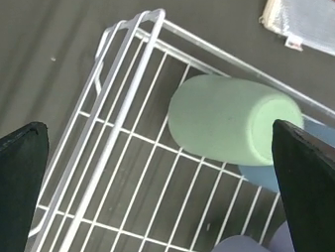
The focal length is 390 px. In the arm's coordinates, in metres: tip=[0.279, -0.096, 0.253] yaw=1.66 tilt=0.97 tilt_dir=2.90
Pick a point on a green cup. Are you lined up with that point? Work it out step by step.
Green cup: pixel (230, 120)
Going straight down, the gripper lands at: (53, 105)
Error right in the picture ~ 0.103 m
Error up in the picture ~ -0.007 m
Picture right, in the arm's axes = (cos(yaw), sin(yaw)) = (cos(1.66), sin(1.66)) = (-0.089, 0.996)
Picture up, in the arm's axes = (-sin(yaw), cos(yaw)) = (-0.996, -0.089)
Move = error right * picture right + error up * picture up = 0.103 * (-0.089, 0.996) + (-0.007) * (-0.996, -0.089) = (-0.002, 0.103) m
Goal = tip + move = (0.279, -0.096) + (-0.002, 0.103) = (0.277, 0.007) m
Length of the move = sqrt((-0.002)**2 + 0.103**2) = 0.103 m
Lined up (within 0.02 m)? 0.103 >= 0.02, so no
